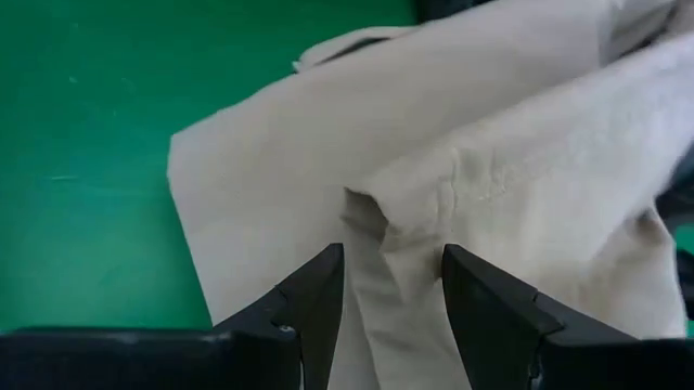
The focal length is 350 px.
[request] How far does point (137,63) lie from the point of view of this shot? No need to be exact.
[reply] 18 cm
[request] Estimate, in the real 3D scene, the distance from the khaki cloth located at (435,206) to point (321,30). No need to be exact.
[reply] 18 cm
[request] Which of point (487,339) and the khaki cloth located at (435,206) is at the front, depth-wise?
[reply] Point (487,339)
[request] Of the two, point (516,347) and point (321,30), which one is farther back?
[reply] Point (321,30)
